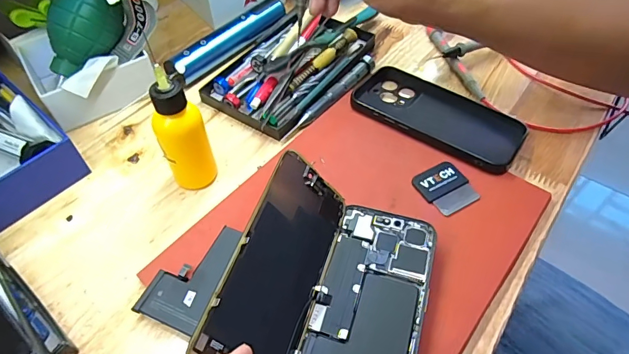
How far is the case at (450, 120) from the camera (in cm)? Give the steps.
Endpoints: (364, 82), (518, 152)
Physical size ≈ 15.2 cm
Size in the image = √((518 − 364)² + (152 − 82)²) = 169 px
Focal length ≈ 420 px
Depth = focal length × physical size ÷ size in the image = 420 × 15.2 ÷ 169 = 37.8 cm
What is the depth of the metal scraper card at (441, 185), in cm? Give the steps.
Endpoints: (428, 168), (462, 209)
Physical size ≈ 4.1 cm
Size in the image = √((462 − 428)² + (209 − 168)²) = 53 px
Depth = focal length × physical size ÷ size in the image = 420 × 4.1 ÷ 53 = 32.5 cm
